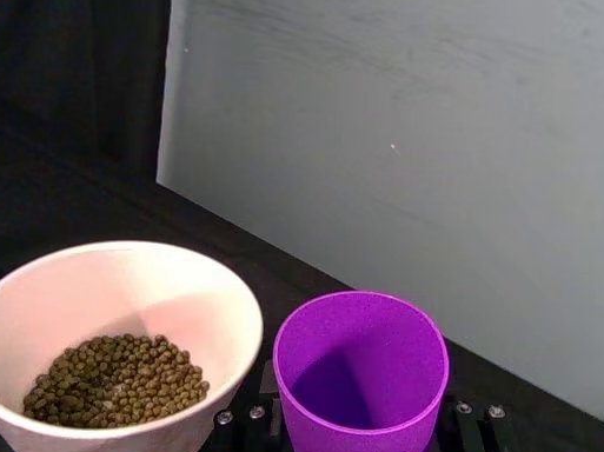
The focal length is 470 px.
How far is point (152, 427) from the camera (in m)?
0.177
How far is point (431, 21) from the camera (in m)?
0.605
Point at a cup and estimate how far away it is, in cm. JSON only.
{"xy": [359, 376], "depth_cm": 16.7}
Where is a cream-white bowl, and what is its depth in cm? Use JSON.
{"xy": [124, 276], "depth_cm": 27.9}
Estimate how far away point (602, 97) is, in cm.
53.9
